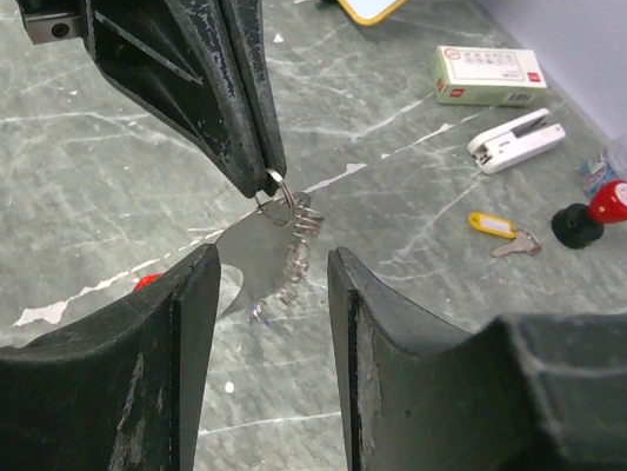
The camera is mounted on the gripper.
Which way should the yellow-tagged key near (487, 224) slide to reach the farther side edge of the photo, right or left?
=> left
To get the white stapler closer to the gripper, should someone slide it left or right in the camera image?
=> left
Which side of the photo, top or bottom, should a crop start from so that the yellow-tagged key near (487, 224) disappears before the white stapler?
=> bottom
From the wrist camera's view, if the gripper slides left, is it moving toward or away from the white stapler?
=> away from
